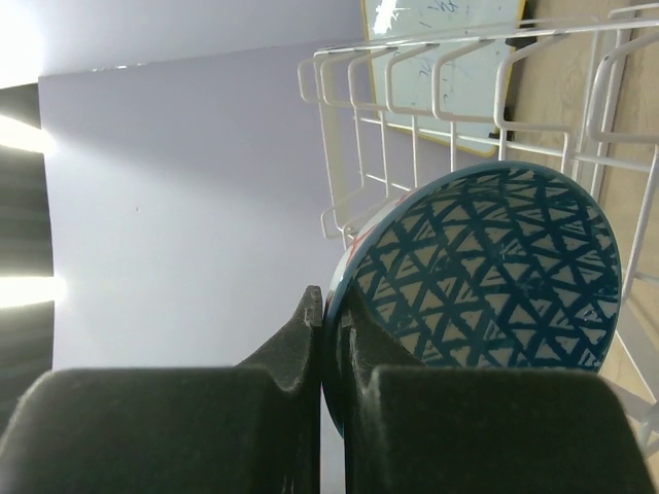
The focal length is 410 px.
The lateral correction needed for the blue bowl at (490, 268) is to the right.
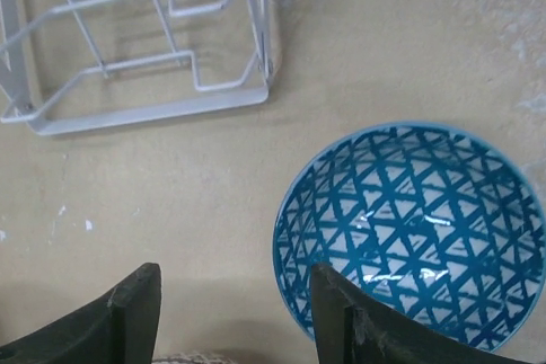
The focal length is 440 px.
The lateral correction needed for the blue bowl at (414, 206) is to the right.
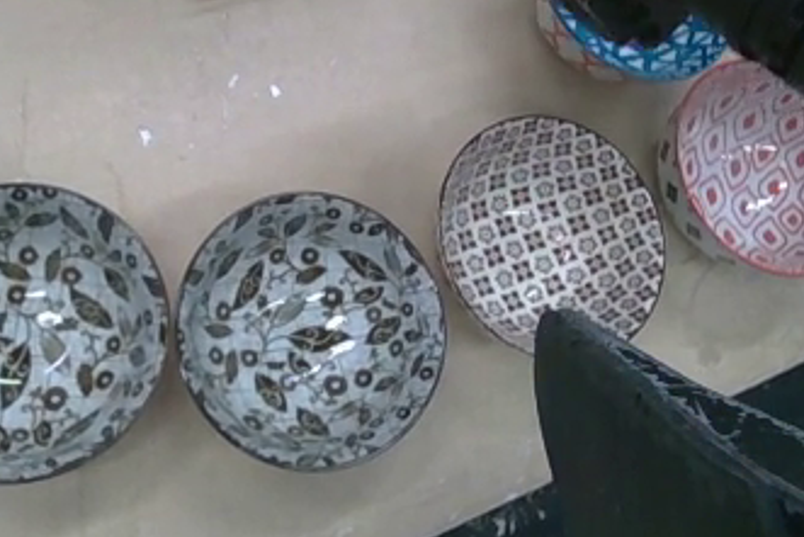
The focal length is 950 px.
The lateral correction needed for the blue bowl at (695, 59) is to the right.
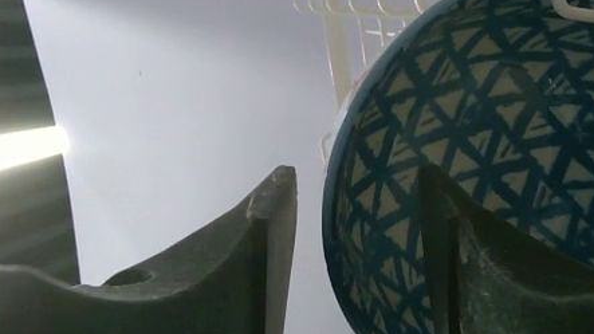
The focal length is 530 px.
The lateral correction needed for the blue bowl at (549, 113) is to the right.
